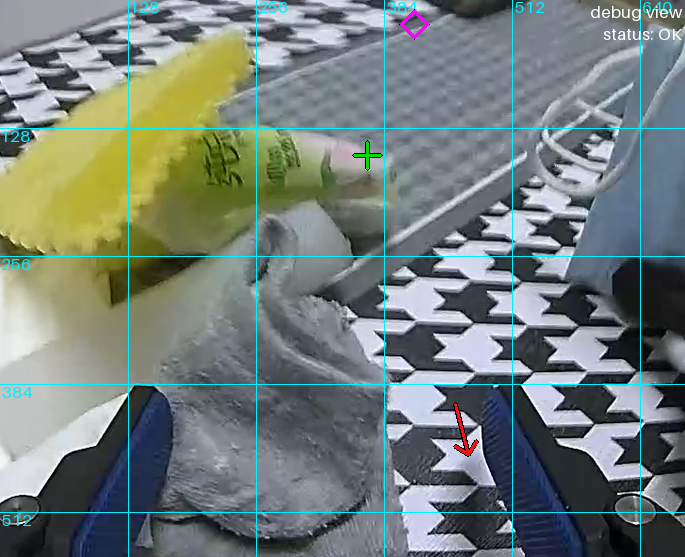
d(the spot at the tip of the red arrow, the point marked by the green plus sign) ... 0.09 meters
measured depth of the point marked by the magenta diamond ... 0.30 meters
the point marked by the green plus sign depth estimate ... 0.17 meters
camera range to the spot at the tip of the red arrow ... 0.14 meters
